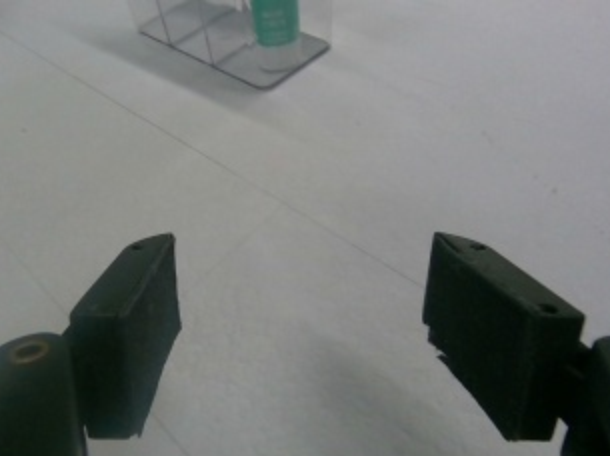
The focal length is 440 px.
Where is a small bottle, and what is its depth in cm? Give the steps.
Position in the image: (275, 39)
Endpoints: (257, 36), (299, 33)
Apparent size = √((299 - 257)² + (36 - 33)²) = 42 px
Physical size ≈ 2.2 cm
Distance = focal length · physical size / apparent size = 440 · 2.2 / 42 = 23.0 cm
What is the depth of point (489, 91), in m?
0.214
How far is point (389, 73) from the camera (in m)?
0.232
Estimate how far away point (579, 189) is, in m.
0.173
